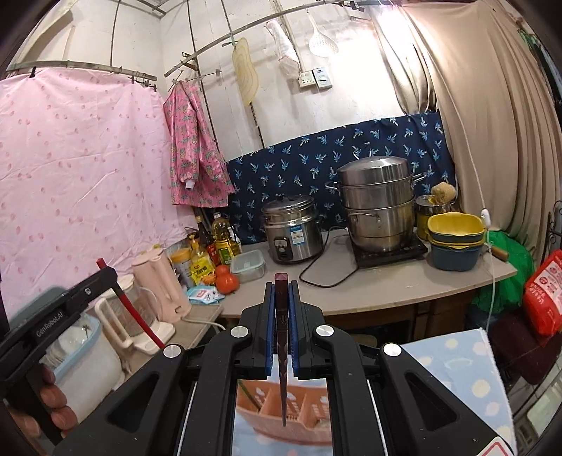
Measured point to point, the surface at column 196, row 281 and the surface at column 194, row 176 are 50.5 cm apart.
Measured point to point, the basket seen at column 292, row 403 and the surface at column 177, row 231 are 102.6 cm apart.
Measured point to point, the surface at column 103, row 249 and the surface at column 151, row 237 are 29.1 cm apart.
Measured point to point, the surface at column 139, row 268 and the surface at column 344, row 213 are 99.1 cm apart.
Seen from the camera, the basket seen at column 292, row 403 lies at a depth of 30.7 cm.
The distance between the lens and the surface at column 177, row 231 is 108.4 cm.
